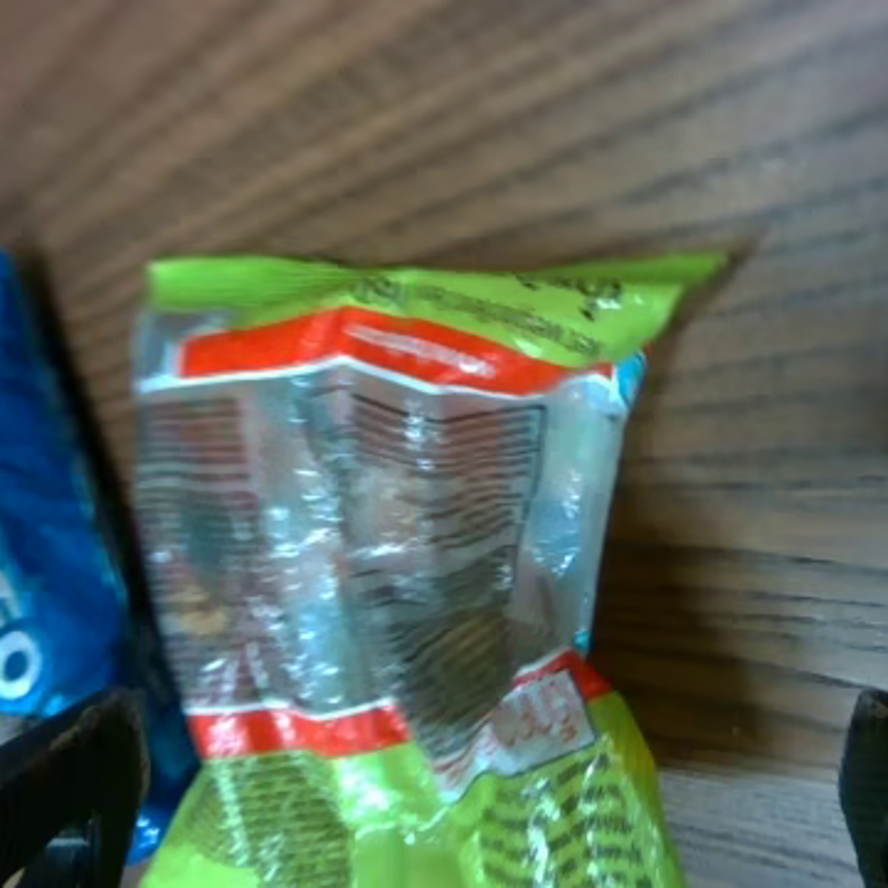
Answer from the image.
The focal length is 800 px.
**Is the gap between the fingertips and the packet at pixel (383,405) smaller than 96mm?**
Yep.

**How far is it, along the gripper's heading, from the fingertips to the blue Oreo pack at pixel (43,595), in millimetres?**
Approximately 103mm.

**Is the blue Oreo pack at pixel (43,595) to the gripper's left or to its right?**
Left.

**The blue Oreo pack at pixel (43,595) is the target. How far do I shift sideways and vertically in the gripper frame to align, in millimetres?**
120mm to the left, 55mm down.

